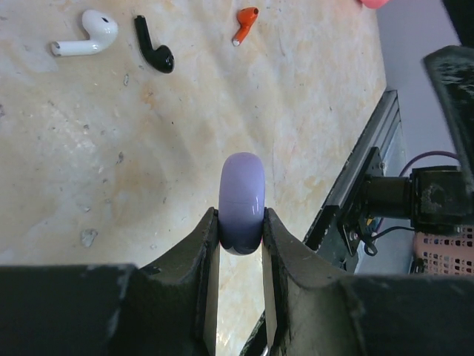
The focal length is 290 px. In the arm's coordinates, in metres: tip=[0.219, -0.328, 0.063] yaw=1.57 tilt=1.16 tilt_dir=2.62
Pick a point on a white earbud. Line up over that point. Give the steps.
White earbud: pixel (102, 31)
Going straight down, the gripper lands at: (178, 211)
Gap right in the picture ≈ -0.058 m
Gap up in the picture ≈ 0.088 m
Picture right, in the arm's axes = (cos(yaw), sin(yaw)) = (cos(1.57), sin(1.57)) = (0.001, 1.000)
Picture up, in the arm's axes = (-sin(yaw), cos(yaw)) = (-1.000, 0.001)
Move = gap right · picture right + gap up · picture up = -0.058 · (0.001, 1.000) + 0.088 · (-1.000, 0.001) = (-0.088, -0.058) m
Goal = tip + move = (0.219, -0.328) + (-0.088, -0.058) = (0.131, -0.386) m
Distance to move = √((-0.088)² + (-0.058)²) = 0.105 m
Already lined up (within 0.02 m)? 0.105 ≥ 0.02, so no
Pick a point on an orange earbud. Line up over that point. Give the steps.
Orange earbud: pixel (245, 22)
Going straight down, the gripper lands at: (178, 211)
Gap right in the picture ≈ 0.052 m
Gap up in the picture ≈ 0.144 m
Picture right, in the arm's axes = (cos(yaw), sin(yaw)) = (cos(1.57), sin(1.57)) = (0.001, 1.000)
Picture up, in the arm's axes = (-sin(yaw), cos(yaw)) = (-1.000, 0.001)
Move = gap right · picture right + gap up · picture up = 0.052 · (0.001, 1.000) + 0.144 · (-1.000, 0.001) = (-0.144, 0.052) m
Goal = tip + move = (0.219, -0.328) + (-0.144, 0.052) = (0.075, -0.276) m
Distance to move = √((-0.144)² + 0.052²) = 0.153 m
Already lined up (within 0.02 m)? 0.153 ≥ 0.02, so no
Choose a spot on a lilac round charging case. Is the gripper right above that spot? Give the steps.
Lilac round charging case: pixel (243, 202)
Going straight down, the gripper lands at: (178, 211)
Gap right in the picture ≈ -0.023 m (as if seen from straight overhead; perspective puts the point's pixel right of the landing spot)
Gap up in the picture ≈ 0.008 m
Picture right, in the arm's axes = (cos(yaw), sin(yaw)) = (cos(1.57), sin(1.57)) = (0.001, 1.000)
Picture up, in the arm's axes = (-sin(yaw), cos(yaw)) = (-1.000, 0.001)
Move = gap right · picture right + gap up · picture up = -0.023 · (0.001, 1.000) + 0.008 · (-1.000, 0.001) = (-0.008, -0.023) m
Goal = tip + move = (0.219, -0.328) + (-0.008, -0.023) = (0.211, -0.351) m
Distance to move = √((-0.008)² + (-0.023)²) = 0.024 m
Lined up (within 0.02 m)? 0.024 ≥ 0.02, so no
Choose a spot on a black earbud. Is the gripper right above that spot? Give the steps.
Black earbud: pixel (158, 58)
Going straight down, the gripper lands at: (178, 211)
Gap right in the picture ≈ -0.025 m
Gap up in the picture ≈ 0.088 m
Picture right, in the arm's axes = (cos(yaw), sin(yaw)) = (cos(1.57), sin(1.57)) = (0.001, 1.000)
Picture up, in the arm's axes = (-sin(yaw), cos(yaw)) = (-1.000, 0.001)
Move = gap right · picture right + gap up · picture up = -0.025 · (0.001, 1.000) + 0.088 · (-1.000, 0.001) = (-0.088, -0.025) m
Goal = tip + move = (0.219, -0.328) + (-0.088, -0.025) = (0.131, -0.353) m
Distance to move = √((-0.088)² + (-0.025)²) = 0.091 m
Lined up (within 0.02 m)? 0.091 ≥ 0.02, so no
